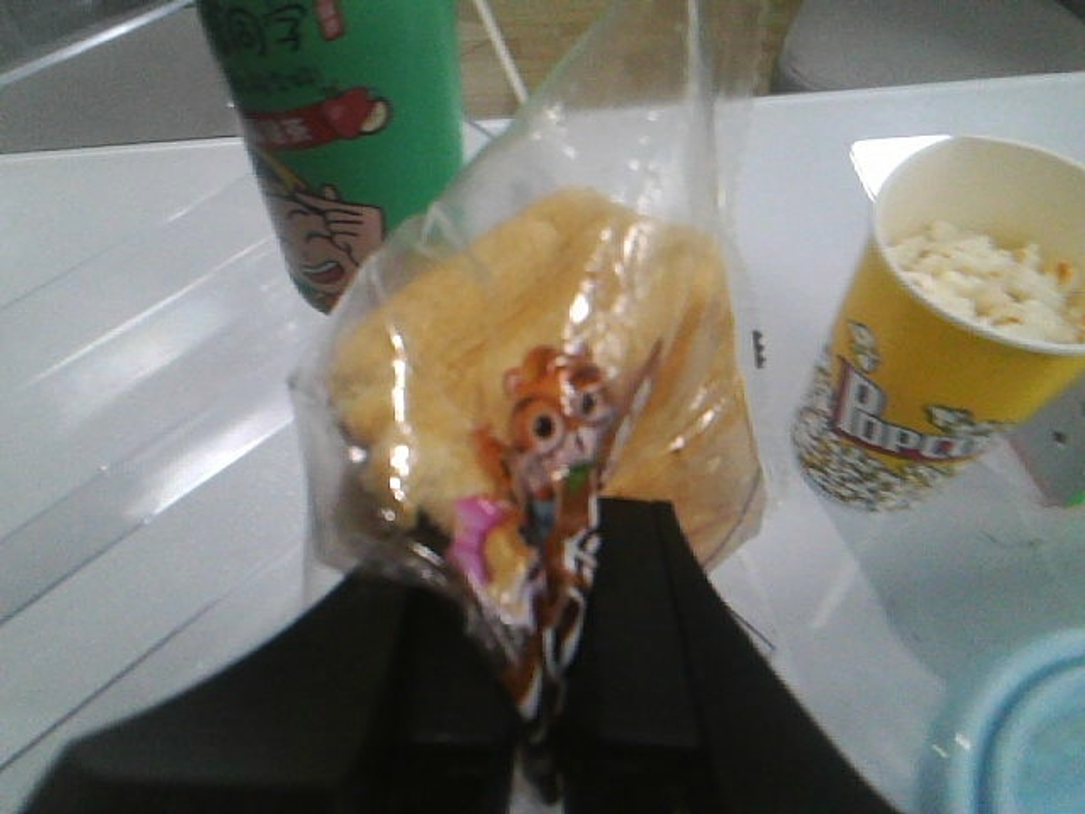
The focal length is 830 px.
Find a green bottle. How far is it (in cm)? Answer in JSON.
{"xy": [344, 85], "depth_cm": 20.6}
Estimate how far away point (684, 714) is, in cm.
7.5
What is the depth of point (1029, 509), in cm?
46.5
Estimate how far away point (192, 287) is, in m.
0.55
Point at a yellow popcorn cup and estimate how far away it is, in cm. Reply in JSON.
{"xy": [912, 390], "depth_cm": 36.1}
